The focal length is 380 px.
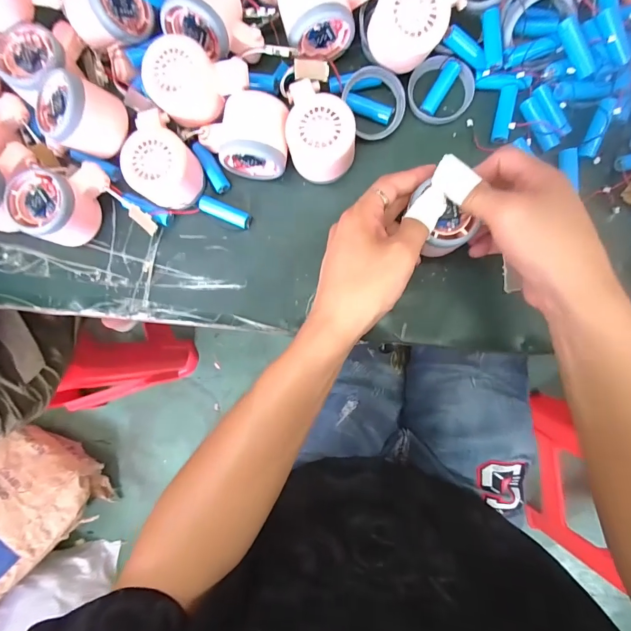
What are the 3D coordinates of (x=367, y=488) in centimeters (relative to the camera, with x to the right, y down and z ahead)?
(5.6, 18.9, 41.2)

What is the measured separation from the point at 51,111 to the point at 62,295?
0.543 ft

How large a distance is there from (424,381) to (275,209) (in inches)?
11.17

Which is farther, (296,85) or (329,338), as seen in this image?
(296,85)

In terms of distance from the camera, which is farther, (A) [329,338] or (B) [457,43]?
(B) [457,43]

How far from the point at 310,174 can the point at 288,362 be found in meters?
0.17

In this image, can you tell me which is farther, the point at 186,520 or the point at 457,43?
the point at 457,43

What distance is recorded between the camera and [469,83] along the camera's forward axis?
1.145 ft

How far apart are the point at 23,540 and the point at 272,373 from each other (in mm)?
1042

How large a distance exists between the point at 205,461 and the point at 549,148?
0.40 metres

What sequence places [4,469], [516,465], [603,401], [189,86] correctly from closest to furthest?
1. [603,401]
2. [189,86]
3. [516,465]
4. [4,469]

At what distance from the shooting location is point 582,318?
243 millimetres

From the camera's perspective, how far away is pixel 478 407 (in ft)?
1.43

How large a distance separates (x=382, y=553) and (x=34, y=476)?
1.03 meters

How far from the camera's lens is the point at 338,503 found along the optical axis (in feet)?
1.28

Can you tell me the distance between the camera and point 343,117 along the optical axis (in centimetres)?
31.3

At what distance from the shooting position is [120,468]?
1.15 m

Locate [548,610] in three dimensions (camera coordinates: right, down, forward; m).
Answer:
(0.170, 0.215, 0.275)

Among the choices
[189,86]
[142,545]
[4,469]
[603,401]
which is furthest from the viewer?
[4,469]

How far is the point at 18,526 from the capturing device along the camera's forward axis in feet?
3.04

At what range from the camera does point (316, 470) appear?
17.01 inches

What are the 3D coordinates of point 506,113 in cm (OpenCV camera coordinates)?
(17.5, -18.5, 34.6)

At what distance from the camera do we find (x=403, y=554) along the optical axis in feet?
1.11
